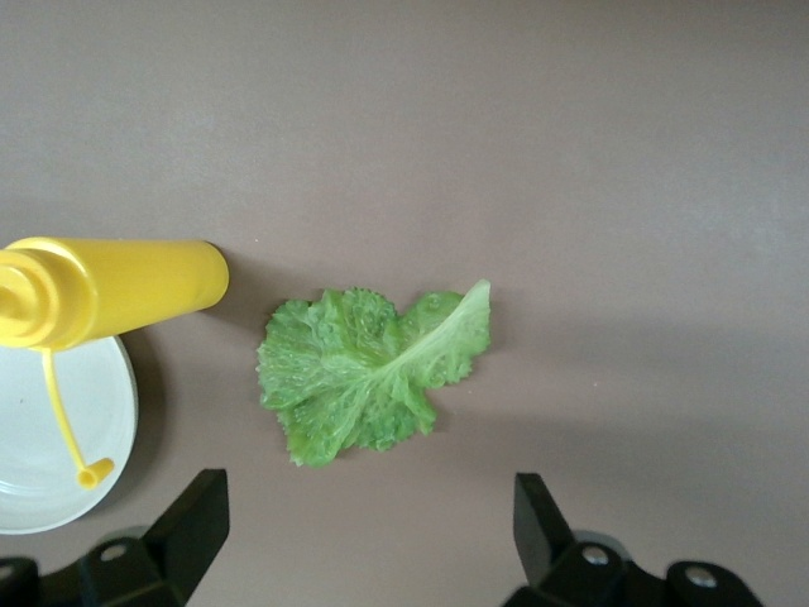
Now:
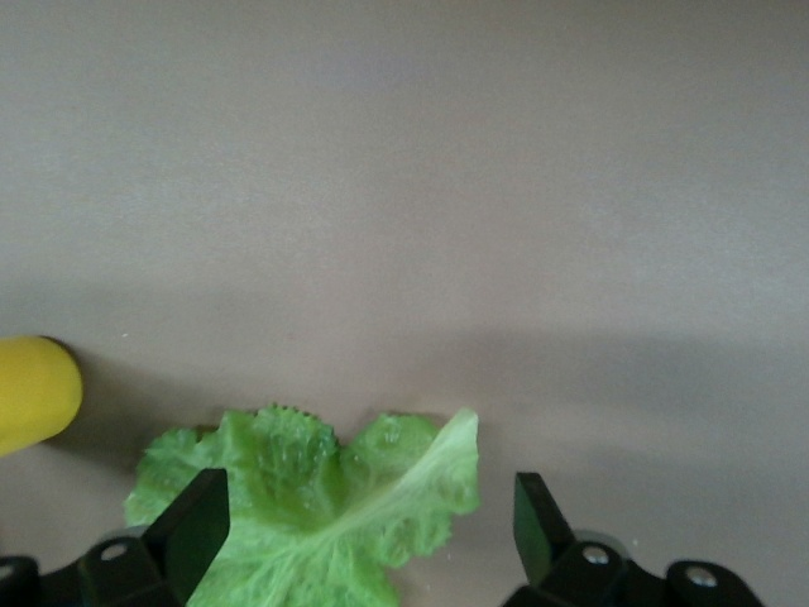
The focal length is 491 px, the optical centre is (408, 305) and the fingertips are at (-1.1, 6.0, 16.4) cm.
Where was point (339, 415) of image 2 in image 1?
[398, 295]
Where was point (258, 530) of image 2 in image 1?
[347, 363]
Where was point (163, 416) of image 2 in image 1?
[282, 294]
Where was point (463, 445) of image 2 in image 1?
[480, 302]
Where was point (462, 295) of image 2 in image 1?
[482, 214]
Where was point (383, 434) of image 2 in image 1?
[428, 304]
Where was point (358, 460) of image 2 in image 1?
[411, 323]
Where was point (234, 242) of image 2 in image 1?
[328, 176]
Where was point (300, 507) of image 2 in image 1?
[372, 353]
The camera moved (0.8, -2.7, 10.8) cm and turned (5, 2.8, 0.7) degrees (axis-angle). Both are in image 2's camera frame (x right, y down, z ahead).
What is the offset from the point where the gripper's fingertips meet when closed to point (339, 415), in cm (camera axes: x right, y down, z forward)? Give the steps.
Same point in image 1: (398, 295)
Lens distortion: small
Without the rotation = (398, 295) rotated by (-5, -2.8, -0.7) degrees = (374, 338)
Disparity in y = 338 - 415 = -77 px
Pixels from centre = 338 - 305 = 33 px
Depth = (focal length · move down - pixels from centre · move ahead) / disparity = (491 · (-2.7) - 33 · 10.8) / (-77) = (-1325.7 - 356.4) / (-77) = -1682.1 / (-77) = 21.8 cm
Right of the camera = (x - centre x) · depth / focal length = (339 - 408) · 21.8 / 491 = -3.1 cm
Down from the camera = (y - centre y) · depth / focal length = (415 - 305) · 21.8 / 491 = 4.9 cm
Offset = (right, down, depth) - fingertips = (-3.1, 4.9, 21.8) - (-1.1, 6.0, 16.4) = (-2.0, -1.1, 5.4) cm
Between the fingers? no
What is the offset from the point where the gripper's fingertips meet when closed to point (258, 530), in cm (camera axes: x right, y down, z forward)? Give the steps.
Same point in image 1: (347, 363)
Lens distortion: small
Without the rotation = (347, 363) rotated by (-5, -2.8, -0.7) degrees = (322, 409)
Disparity in y = 409 - 530 = -121 px
Pixels from centre = 409 - 305 = 104 px
Depth = (focal length · move down - pixels from centre · move ahead) / disparity = (491 · (-2.7) - 104 · 10.8) / (-121) = (-1325.7 - 1123.2) / (-121) = -2448.9 / (-121) = 20.2 cm
Right of the camera = (x - centre x) · depth / focal length = (258 - 408) · 20.2 / 491 = -6.2 cm
Down from the camera = (y - centre y) · depth / focal length = (530 - 305) · 20.2 / 491 = 9.3 cm
Offset = (right, down, depth) - fingertips = (-6.2, 9.3, 20.2) - (-1.1, 6.0, 16.4) = (-5.1, 3.3, 3.8) cm
Between the fingers? no
